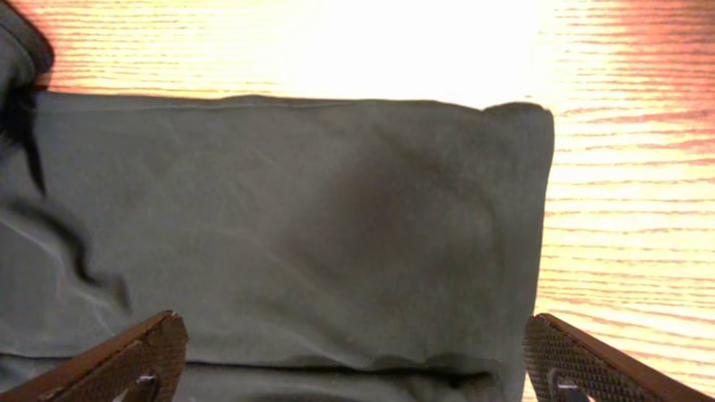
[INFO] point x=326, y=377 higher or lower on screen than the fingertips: lower
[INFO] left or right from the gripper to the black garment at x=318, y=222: left
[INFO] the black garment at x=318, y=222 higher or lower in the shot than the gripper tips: higher
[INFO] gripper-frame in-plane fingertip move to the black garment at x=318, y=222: left 2.5 cm / down 4.7 cm
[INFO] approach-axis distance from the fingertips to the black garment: 14.8 cm
